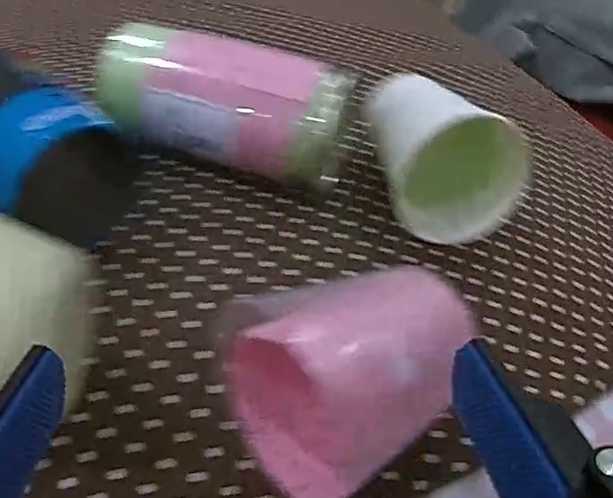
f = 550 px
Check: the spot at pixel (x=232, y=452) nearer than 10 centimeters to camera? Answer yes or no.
no

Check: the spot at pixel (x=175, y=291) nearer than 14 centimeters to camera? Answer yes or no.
no

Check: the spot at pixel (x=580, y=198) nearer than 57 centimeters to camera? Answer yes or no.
yes

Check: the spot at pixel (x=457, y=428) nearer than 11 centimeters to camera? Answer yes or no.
no

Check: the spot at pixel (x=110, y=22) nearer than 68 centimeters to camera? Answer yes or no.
yes

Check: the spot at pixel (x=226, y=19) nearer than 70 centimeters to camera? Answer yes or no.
yes

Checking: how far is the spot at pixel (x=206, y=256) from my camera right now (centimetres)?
24.8

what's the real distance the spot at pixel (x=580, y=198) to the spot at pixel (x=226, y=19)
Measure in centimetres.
34.5

